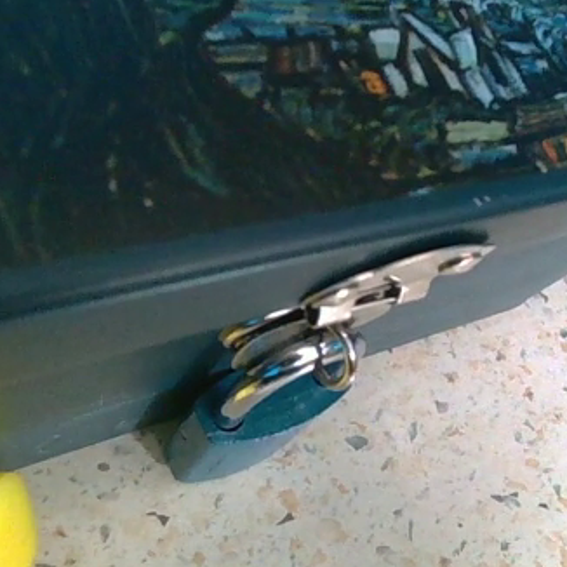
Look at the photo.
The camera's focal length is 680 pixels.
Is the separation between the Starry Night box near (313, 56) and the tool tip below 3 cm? No.
